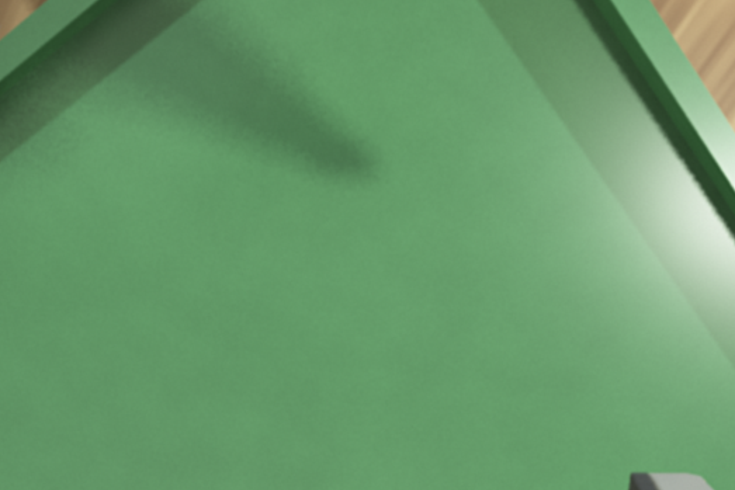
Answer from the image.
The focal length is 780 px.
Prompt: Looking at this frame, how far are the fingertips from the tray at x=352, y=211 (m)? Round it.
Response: 0.07 m.

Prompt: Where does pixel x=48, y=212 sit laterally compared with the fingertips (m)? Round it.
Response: Left 0.06 m.

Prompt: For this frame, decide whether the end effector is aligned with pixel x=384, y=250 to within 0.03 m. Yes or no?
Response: Yes.

